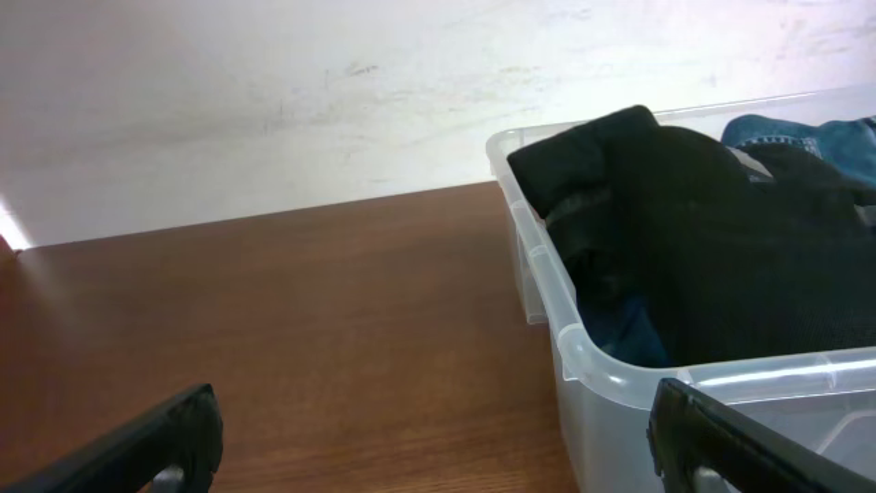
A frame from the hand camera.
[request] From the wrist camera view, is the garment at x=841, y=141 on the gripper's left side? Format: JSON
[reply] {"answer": false}
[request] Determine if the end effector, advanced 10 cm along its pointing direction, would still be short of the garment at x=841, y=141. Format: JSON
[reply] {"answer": true}
